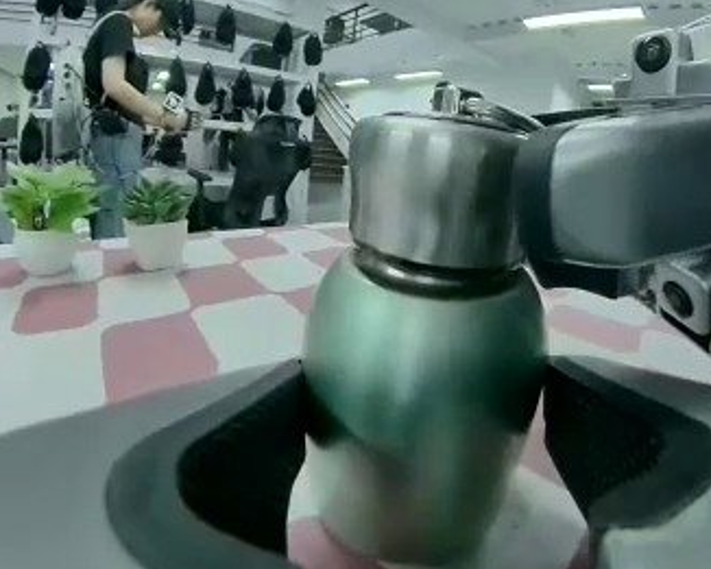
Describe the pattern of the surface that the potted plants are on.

Pink and white checks

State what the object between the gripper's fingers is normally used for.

It is normally used for holding and carrying drinks.

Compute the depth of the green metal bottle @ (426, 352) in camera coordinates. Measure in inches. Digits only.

3.1

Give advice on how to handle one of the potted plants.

Grip it gently by its white pot and keep it upright, without squeezing the leaves.

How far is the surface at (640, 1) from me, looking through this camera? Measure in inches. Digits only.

64.3

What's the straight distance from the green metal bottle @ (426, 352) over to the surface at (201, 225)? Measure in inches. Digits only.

90.7

